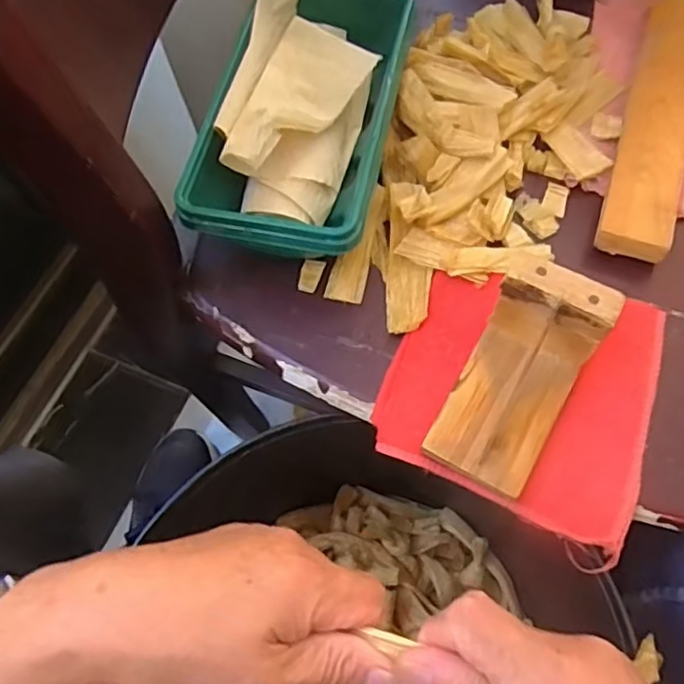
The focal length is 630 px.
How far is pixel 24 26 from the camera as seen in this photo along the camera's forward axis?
27.4cm

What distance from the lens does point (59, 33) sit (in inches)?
11.66

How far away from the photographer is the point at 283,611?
0.26 metres

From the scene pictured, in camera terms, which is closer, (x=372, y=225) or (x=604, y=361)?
(x=604, y=361)

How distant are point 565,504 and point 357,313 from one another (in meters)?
0.17

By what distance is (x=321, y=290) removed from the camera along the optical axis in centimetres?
42.0

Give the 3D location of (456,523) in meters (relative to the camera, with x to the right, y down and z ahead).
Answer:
(0.109, 0.170, 0.595)

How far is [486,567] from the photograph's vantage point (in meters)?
0.57

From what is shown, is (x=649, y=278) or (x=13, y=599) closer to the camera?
(x=13, y=599)

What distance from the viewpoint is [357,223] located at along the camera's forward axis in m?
0.38

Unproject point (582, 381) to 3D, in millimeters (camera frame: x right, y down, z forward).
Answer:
(145, 24, 372)

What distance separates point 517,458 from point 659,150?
24.2cm

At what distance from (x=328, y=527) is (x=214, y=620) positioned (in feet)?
1.17

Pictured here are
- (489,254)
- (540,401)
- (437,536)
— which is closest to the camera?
(540,401)

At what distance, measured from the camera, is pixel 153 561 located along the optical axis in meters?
0.26

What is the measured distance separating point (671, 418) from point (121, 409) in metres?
0.71

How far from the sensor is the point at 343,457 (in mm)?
615

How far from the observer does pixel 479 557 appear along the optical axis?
56.4 centimetres

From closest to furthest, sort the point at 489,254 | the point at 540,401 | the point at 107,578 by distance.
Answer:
the point at 107,578 → the point at 540,401 → the point at 489,254

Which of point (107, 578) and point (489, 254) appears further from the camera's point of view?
point (489, 254)

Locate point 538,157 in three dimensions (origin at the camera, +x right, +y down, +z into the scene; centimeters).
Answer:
(14.1, -13.2, 44.0)

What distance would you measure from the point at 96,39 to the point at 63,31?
25 millimetres

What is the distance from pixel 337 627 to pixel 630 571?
11.71 inches
